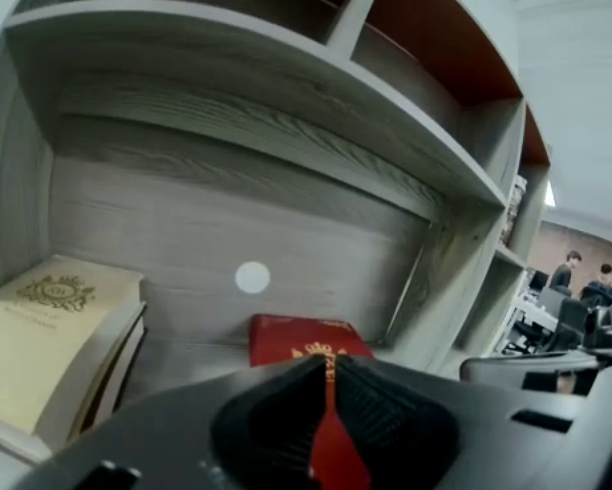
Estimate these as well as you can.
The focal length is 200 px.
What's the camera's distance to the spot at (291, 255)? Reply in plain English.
Seen from the camera, the spot at (291, 255) lies at a depth of 28.6 cm.

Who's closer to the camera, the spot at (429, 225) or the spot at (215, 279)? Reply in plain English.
Between the spot at (215, 279) and the spot at (429, 225), the nearer to the camera turns out to be the spot at (215, 279).

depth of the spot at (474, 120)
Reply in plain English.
In this image, the depth of the spot at (474, 120) is roughly 26.9 cm.

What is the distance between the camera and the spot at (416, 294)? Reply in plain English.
The range from the camera to the spot at (416, 294) is 33.9 cm.

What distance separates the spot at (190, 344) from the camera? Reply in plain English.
The camera is separated from the spot at (190, 344) by 25.4 cm.

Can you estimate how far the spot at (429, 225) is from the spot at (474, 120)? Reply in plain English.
The direct distance between the spot at (474, 120) and the spot at (429, 225) works out to 22.9 cm.

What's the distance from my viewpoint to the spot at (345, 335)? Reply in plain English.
The spot at (345, 335) has a depth from the camera of 29.4 cm.

